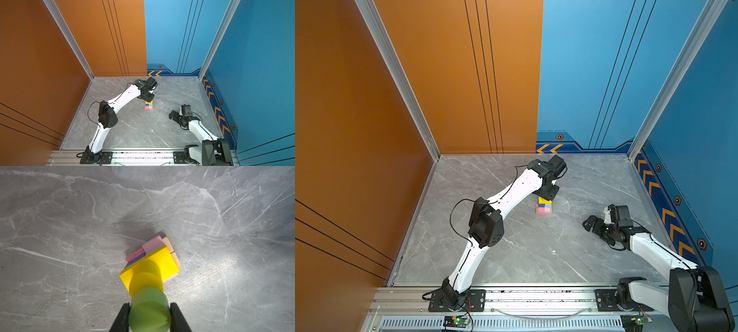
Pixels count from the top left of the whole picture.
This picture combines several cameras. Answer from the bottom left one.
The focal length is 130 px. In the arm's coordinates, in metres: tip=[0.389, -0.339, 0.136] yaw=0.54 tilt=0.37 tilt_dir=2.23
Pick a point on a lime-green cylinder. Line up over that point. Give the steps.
Lime-green cylinder: at (149, 319)
Going straight down, the gripper lands at: (148, 311)
Error right in the picture ≈ 0.002 m
Error up in the picture ≈ 0.003 m
Picture right, in the arm's axes = (cos(yaw), sin(yaw)) = (cos(0.54), sin(0.54)) = (0.858, 0.514)
Picture up, in the arm's axes = (-sin(yaw), cos(yaw)) = (-0.514, 0.858)
Move = error right · picture right + error up · picture up = 0.002 · (0.858, 0.514) + 0.003 · (-0.514, 0.858) = (0.000, 0.004) m
Goal = tip + move = (0.389, -0.339) + (0.000, 0.004) = (0.389, -0.335) m
Length of the move = √(0.000² + 0.004²) = 0.004 m
Lined up to begin with (within 0.02 m)? 0.004 < 0.02, so yes
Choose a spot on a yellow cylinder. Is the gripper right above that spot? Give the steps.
Yellow cylinder: at (147, 276)
Going straight down, the gripper lands at: (148, 311)
Error right in the picture ≈ -0.002 m
Error up in the picture ≈ 0.020 m
Picture right, in the arm's axes = (cos(yaw), sin(yaw)) = (cos(0.54), sin(0.54)) = (0.858, 0.514)
Picture up, in the arm's axes = (-sin(yaw), cos(yaw)) = (-0.514, 0.858)
Move = error right · picture right + error up · picture up = -0.002 · (0.858, 0.514) + 0.020 · (-0.514, 0.858) = (-0.012, 0.016) m
Goal = tip + move = (0.389, -0.339) + (-0.012, 0.016) = (0.377, -0.323) m
Length of the move = √((-0.012)² + 0.016²) = 0.02000 m
Lined up (within 0.02 m)? 0.02000 ≥ 0.02, so no
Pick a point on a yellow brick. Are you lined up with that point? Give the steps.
Yellow brick: at (168, 261)
Going straight down, the gripper lands at: (148, 311)
Error right in the picture ≈ 0.020 m
Error up in the picture ≈ 0.025 m
Picture right, in the arm's axes = (cos(yaw), sin(yaw)) = (cos(0.54), sin(0.54)) = (0.858, 0.514)
Picture up, in the arm's axes = (-sin(yaw), cos(yaw)) = (-0.514, 0.858)
Move = error right · picture right + error up · picture up = 0.020 · (0.858, 0.514) + 0.025 · (-0.514, 0.858) = (0.004, 0.032) m
Goal = tip + move = (0.389, -0.339) + (0.004, 0.032) = (0.393, -0.307) m
Length of the move = √(0.004² + 0.032²) = 0.032 m
Lined up (within 0.02 m)? 0.032 ≥ 0.02, so no
